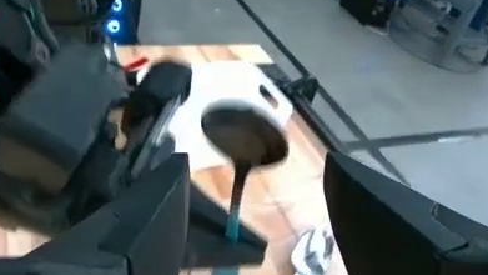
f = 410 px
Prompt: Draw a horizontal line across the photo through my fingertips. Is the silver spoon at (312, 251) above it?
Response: No.

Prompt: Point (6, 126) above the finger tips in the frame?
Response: Yes.

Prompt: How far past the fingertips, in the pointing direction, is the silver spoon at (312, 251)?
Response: 0.268 meters.

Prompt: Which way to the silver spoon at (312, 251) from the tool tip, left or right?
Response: Right.

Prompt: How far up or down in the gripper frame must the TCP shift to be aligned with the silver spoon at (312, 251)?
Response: Down: 0.256 meters.

